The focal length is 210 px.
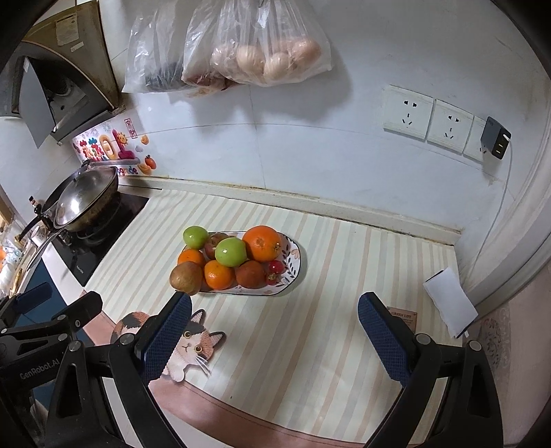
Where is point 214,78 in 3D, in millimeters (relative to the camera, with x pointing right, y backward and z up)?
(-99, -275, 259)

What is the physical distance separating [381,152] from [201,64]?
0.365 metres

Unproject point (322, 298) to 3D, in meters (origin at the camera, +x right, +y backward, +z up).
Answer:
(0.096, -0.399, -0.125)

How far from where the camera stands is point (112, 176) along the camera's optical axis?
1.781 ft

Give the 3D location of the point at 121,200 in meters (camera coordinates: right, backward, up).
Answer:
(-0.553, -0.618, 0.123)

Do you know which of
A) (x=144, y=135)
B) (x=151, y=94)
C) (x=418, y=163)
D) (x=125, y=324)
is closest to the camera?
(x=418, y=163)

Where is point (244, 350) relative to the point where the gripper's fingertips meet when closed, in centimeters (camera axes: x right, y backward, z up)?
(-5.5, -21.5, -17.5)

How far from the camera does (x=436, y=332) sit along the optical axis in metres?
0.307

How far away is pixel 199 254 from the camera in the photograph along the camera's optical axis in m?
0.436

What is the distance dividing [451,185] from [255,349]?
52.4cm

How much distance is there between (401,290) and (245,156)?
1.554ft

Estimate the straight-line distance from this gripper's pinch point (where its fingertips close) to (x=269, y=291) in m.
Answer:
0.280

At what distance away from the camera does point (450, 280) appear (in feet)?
1.150

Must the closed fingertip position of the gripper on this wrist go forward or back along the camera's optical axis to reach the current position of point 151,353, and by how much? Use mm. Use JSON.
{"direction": "back", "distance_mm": 63}

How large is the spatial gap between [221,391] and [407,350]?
359 millimetres

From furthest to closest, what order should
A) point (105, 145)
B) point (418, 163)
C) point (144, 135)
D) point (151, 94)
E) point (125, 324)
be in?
point (105, 145), point (144, 135), point (151, 94), point (125, 324), point (418, 163)

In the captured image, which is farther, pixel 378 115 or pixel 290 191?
pixel 290 191

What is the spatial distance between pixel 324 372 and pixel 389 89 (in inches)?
19.68

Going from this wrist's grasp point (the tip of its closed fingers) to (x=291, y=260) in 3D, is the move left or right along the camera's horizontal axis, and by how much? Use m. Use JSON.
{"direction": "right", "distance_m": 0.035}

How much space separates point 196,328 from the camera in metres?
0.378

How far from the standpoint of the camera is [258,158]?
1.610 feet

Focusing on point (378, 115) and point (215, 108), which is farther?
point (215, 108)

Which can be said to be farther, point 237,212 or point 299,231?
point 237,212

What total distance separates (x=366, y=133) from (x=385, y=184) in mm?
125

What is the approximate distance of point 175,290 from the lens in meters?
0.439

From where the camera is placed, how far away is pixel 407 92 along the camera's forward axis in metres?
0.248

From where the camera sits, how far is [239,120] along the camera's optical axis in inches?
16.65
